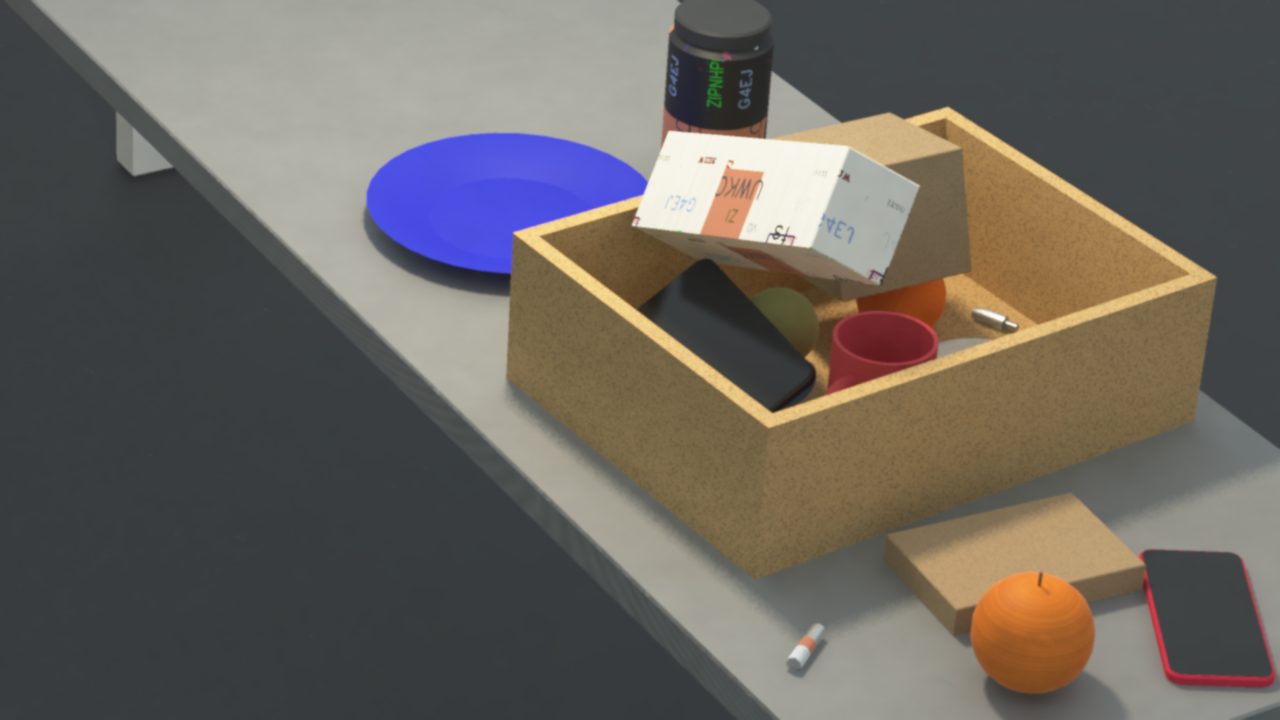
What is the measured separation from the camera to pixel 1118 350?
2634mm

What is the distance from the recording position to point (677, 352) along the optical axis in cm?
252.9

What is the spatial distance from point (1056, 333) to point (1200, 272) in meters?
0.145

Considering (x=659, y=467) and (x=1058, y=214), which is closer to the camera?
(x=659, y=467)

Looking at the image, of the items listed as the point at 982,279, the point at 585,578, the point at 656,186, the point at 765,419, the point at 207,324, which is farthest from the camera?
the point at 207,324

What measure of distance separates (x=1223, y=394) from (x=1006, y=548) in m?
1.548

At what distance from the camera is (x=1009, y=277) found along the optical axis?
2.838 metres

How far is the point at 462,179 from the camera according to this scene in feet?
9.716

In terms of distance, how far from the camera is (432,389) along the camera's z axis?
8.868 ft

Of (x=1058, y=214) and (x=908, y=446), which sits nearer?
(x=908, y=446)

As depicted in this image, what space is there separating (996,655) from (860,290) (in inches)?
15.07

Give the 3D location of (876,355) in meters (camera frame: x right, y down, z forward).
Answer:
(0.166, -0.003, 2.632)

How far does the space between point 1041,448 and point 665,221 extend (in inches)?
12.15

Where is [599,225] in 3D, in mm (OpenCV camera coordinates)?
(-29, -96, 2686)

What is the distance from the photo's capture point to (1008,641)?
93.75 inches

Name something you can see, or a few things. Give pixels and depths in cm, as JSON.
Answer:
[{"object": "plate", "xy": [491, 193], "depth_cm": 294.8}, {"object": "plug", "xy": [993, 319], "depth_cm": 280.9}]

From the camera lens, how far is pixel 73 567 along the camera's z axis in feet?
11.871

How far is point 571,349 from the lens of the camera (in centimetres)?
263.3
